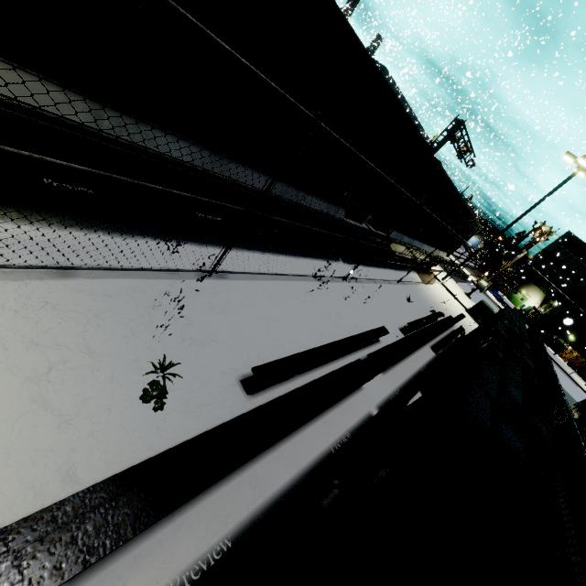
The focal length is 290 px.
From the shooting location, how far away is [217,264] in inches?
205

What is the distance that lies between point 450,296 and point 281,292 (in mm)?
17267

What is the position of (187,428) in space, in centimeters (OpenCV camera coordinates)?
(-119, 152, 331)

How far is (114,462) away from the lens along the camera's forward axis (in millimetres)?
2707

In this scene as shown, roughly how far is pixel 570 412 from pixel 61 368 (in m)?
6.40

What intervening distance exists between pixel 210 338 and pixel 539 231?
133 feet

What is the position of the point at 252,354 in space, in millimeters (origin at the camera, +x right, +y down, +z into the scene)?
(-654, 992, 4703)

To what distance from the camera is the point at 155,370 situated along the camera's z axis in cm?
345

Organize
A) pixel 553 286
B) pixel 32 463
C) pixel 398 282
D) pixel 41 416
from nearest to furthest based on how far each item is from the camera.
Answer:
1. pixel 32 463
2. pixel 41 416
3. pixel 398 282
4. pixel 553 286

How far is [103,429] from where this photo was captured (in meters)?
2.82

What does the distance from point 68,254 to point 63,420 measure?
212 centimetres

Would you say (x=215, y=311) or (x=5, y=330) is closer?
(x=5, y=330)

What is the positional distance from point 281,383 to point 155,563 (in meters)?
2.58

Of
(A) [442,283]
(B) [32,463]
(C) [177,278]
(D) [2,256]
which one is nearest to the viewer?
(B) [32,463]

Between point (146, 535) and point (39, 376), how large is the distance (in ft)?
5.73

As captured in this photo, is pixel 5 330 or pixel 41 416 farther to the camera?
pixel 5 330

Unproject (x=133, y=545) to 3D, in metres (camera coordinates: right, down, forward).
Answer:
(-1.31, 2.07, 2.41)

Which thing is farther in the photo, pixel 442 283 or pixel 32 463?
pixel 442 283

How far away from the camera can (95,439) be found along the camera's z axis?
272cm

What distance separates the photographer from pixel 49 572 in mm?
1630

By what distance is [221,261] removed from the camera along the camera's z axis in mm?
5723

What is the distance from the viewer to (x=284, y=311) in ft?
20.1

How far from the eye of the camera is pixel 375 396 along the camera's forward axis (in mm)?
6102
